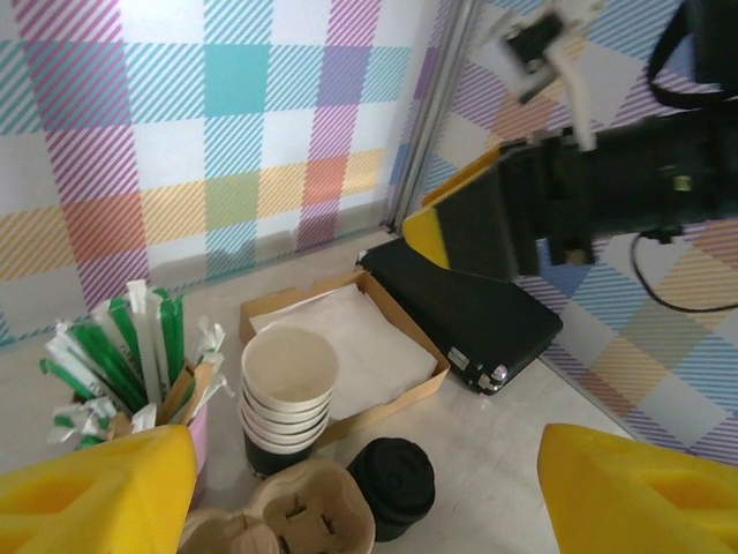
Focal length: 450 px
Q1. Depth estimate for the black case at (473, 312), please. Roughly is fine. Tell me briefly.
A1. Around 68 cm.

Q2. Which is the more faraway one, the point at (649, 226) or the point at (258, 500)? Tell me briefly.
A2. I think the point at (258, 500).

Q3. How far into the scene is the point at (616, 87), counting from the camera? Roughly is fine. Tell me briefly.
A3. About 62 cm from the camera.

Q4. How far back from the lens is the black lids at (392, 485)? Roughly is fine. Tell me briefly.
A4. Maybe 44 cm.

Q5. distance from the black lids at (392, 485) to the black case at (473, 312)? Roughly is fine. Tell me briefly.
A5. roughly 32 cm

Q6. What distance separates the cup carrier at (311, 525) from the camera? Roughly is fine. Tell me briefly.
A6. Roughly 44 cm.

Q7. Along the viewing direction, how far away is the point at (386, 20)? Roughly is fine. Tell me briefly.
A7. It's 66 cm away.

